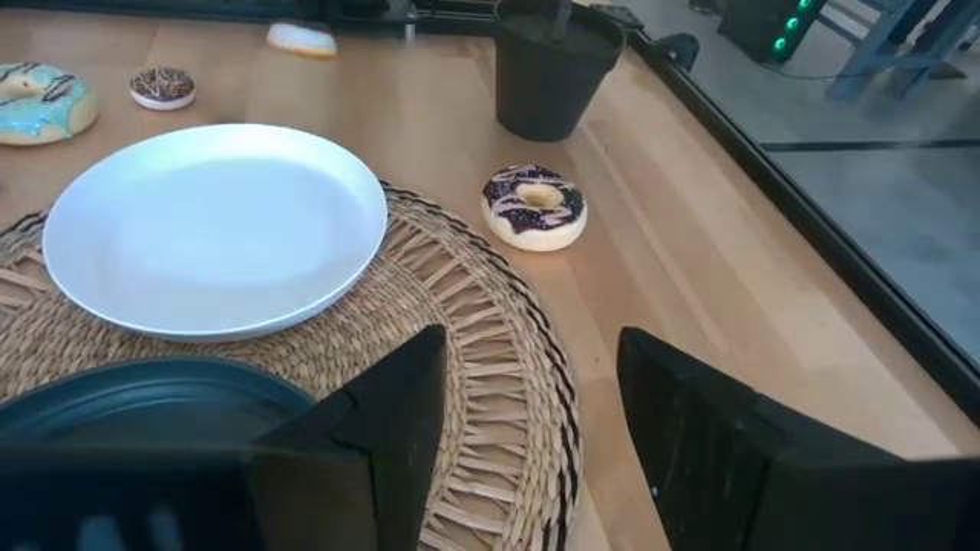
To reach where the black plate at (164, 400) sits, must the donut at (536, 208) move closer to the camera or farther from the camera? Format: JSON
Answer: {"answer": "closer"}
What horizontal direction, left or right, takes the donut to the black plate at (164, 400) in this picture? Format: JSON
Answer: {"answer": "left"}
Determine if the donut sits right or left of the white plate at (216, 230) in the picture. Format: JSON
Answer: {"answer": "right"}
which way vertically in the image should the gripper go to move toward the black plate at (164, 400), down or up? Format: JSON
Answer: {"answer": "down"}
